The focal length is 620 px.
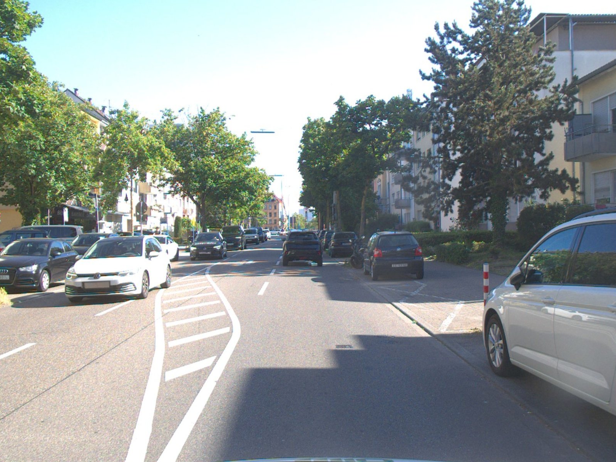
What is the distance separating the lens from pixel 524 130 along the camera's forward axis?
83.4ft

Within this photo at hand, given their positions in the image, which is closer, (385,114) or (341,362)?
(341,362)

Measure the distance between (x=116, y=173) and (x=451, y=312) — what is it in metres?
20.9

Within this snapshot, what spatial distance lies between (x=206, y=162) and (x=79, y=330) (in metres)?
42.4

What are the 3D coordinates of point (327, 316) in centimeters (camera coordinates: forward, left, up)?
(1121, -34, -147)

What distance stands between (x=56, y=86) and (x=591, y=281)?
43.7m

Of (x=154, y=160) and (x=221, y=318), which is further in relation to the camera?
(x=154, y=160)

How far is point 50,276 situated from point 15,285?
1131 mm

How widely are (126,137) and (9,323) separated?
64.6 ft

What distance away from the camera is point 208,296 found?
1451 centimetres

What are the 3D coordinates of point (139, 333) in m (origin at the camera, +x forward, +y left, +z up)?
(9.21, 2.49, -1.45)

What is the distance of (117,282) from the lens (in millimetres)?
14242

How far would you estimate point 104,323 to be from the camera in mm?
10543

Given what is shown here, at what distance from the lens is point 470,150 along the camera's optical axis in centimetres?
2899

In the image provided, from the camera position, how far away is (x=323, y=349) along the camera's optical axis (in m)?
8.11

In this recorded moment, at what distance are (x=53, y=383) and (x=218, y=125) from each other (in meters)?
49.0

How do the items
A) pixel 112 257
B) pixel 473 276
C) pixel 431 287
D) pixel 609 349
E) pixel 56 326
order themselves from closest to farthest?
pixel 609 349, pixel 56 326, pixel 112 257, pixel 431 287, pixel 473 276

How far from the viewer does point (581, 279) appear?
197 inches

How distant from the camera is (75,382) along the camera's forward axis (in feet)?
20.7

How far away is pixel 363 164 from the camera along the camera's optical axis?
84.6 ft

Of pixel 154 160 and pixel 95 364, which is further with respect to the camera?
pixel 154 160

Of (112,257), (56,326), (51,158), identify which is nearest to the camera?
(56,326)

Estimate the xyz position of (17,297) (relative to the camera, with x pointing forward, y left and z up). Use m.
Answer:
(16.20, 7.54, -1.64)
